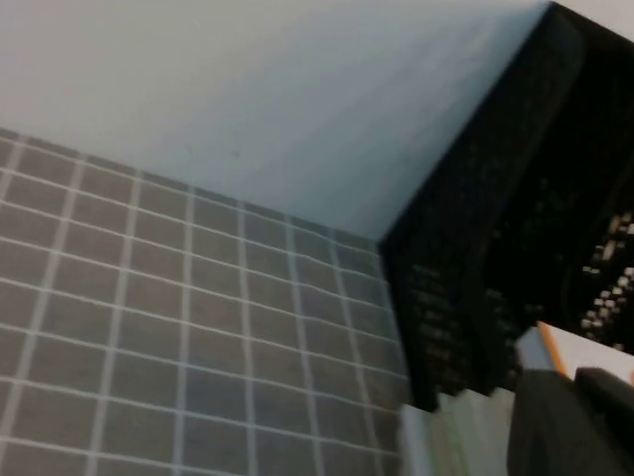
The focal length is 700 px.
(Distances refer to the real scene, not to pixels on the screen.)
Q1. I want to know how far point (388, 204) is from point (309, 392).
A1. approx. 25.5cm

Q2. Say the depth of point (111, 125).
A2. approx. 59.3cm

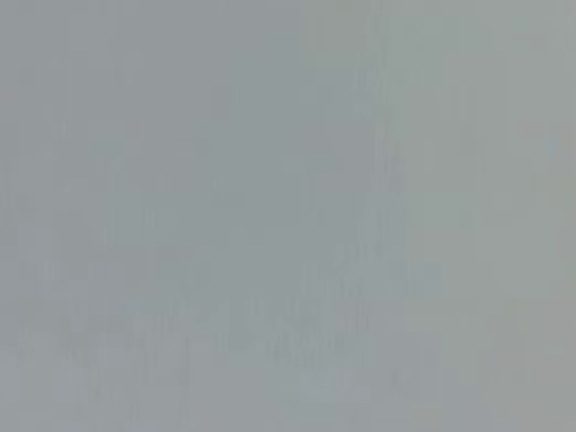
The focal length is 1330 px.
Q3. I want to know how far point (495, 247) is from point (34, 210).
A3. approx. 18.1cm

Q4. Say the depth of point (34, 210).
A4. approx. 53.5cm

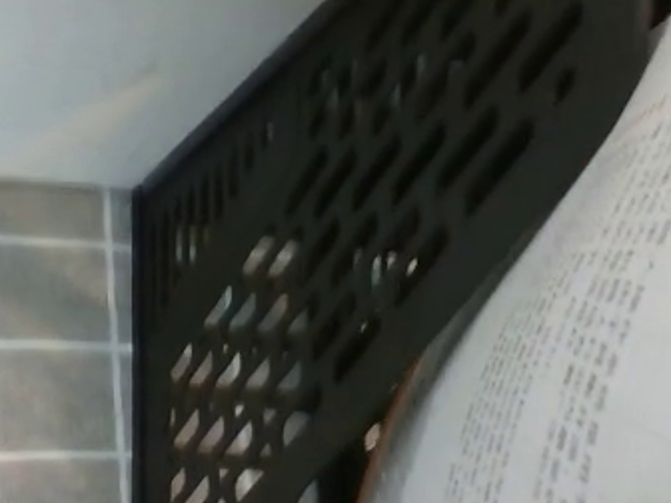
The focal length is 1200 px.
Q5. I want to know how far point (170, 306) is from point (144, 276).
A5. approx. 4.5cm

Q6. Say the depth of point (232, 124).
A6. approx. 41.0cm

